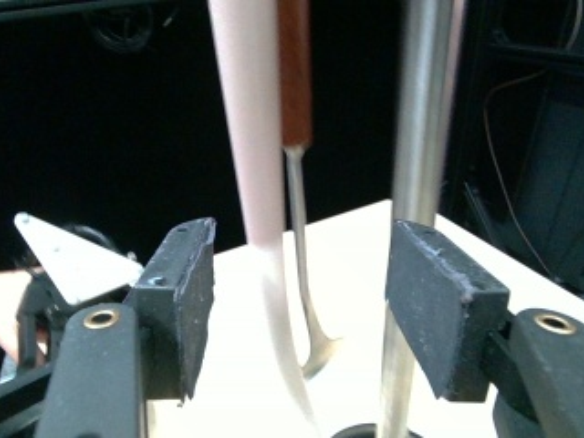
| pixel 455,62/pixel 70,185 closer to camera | pixel 455,62 |
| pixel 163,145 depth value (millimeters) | 1090 |
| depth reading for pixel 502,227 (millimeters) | 1488 |
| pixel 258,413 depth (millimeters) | 367 |
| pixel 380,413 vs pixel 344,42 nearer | pixel 380,413 |
